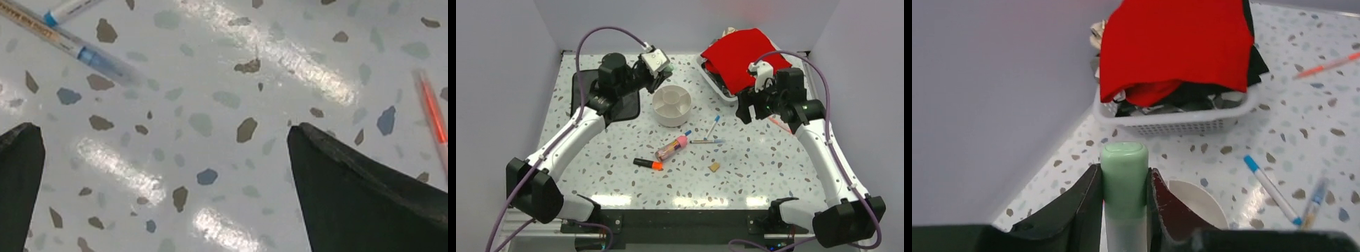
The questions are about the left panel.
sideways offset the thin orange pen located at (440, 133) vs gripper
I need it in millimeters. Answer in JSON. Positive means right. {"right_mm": 197}
